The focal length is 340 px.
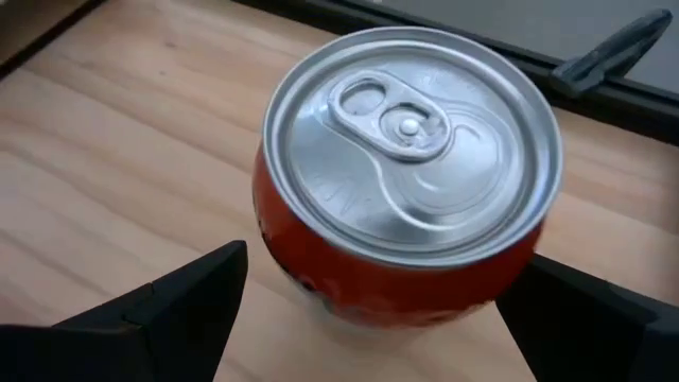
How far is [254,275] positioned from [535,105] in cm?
15.2

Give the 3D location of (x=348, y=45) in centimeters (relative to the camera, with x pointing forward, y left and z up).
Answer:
(8.2, -0.3, 3.5)

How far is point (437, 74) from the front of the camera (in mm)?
80

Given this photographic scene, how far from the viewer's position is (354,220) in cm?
6.5

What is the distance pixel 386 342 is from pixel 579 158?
0.170 m

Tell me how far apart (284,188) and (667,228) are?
0.771ft

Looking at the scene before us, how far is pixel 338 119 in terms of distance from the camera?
72mm

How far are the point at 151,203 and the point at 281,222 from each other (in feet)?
0.547

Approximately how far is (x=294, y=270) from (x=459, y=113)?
0.162 ft

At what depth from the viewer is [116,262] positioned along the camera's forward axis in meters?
0.187

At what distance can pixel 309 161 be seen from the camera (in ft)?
0.233

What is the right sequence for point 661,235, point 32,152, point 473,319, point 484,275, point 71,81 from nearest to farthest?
point 484,275
point 473,319
point 661,235
point 32,152
point 71,81

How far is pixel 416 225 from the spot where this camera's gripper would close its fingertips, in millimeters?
46

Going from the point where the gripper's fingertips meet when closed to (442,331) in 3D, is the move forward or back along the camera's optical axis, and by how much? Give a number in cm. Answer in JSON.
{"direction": "forward", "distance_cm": 5.8}

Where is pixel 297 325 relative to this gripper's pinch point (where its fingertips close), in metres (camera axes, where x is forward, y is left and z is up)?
(0.061, 0.030, -0.047)

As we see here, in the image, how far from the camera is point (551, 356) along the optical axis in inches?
3.07

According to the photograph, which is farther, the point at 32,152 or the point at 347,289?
the point at 32,152

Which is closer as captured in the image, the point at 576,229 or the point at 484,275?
the point at 484,275

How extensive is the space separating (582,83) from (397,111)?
0.202 metres

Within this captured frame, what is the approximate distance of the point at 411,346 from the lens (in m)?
0.164

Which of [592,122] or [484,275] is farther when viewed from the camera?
[592,122]

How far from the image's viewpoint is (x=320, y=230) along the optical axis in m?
0.065

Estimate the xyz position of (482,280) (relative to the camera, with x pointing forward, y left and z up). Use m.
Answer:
(0.068, -0.029, -0.017)

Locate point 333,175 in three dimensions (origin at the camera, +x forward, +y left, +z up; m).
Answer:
(0.069, 0.001, 0.003)

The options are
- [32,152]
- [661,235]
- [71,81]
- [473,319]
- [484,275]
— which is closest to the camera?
[484,275]

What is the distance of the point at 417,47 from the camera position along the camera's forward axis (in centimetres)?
8.1

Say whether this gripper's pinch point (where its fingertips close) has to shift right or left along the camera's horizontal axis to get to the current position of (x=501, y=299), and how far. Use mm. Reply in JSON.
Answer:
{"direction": "right", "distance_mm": 36}
